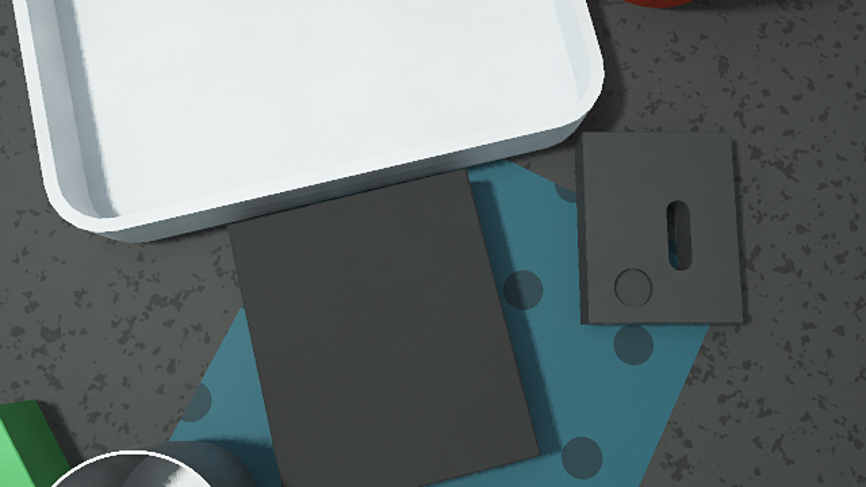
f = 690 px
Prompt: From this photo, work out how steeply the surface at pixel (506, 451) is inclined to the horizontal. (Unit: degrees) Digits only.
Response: 0

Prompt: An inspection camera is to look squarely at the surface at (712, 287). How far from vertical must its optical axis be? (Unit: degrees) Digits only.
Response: 0

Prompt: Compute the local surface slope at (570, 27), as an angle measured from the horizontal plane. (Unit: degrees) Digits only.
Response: 90

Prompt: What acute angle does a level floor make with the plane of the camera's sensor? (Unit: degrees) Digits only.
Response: 8

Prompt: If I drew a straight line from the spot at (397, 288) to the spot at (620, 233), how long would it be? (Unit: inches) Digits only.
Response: 4

